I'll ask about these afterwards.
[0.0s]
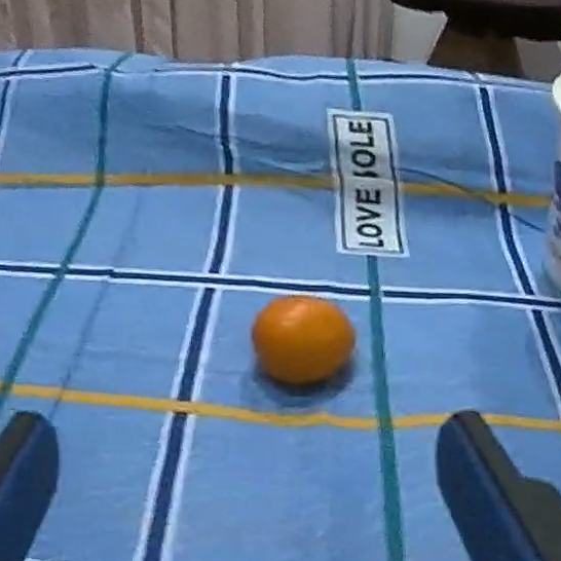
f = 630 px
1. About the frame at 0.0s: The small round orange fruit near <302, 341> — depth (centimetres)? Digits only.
23.4
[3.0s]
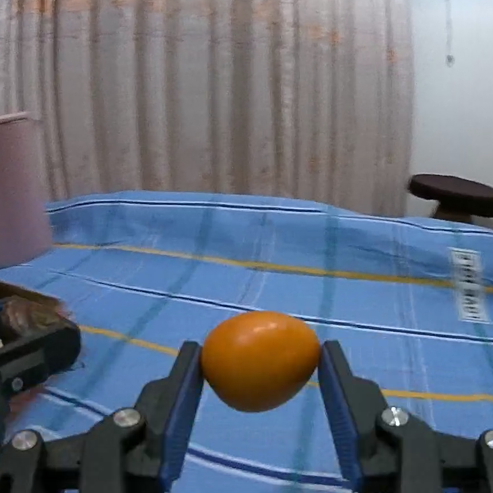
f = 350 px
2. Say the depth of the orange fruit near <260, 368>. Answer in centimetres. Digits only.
10.6
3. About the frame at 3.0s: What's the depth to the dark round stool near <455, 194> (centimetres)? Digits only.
173.0
